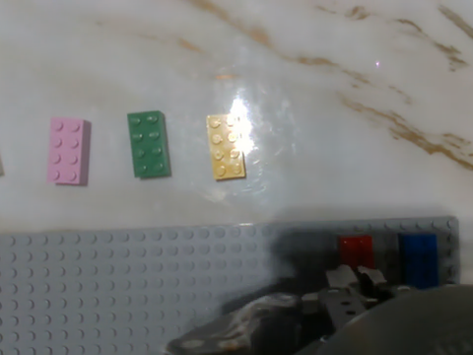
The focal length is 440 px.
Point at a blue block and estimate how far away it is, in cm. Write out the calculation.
Position in the image: (418, 259)
Endpoints: (401, 261), (437, 260)
Size in pixels = √((437 - 401)² + (261 - 260)²) = 36 px
Actual size ≈ 1.7 cm
Distance from the camera = focal length · actual size / size in pixels = 440 · 1.7 / 36 = 20.8 cm
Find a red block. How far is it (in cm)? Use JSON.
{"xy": [356, 250], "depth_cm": 22.2}
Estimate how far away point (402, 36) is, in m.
0.234
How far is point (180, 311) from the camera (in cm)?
22.6
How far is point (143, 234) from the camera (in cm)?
22.6
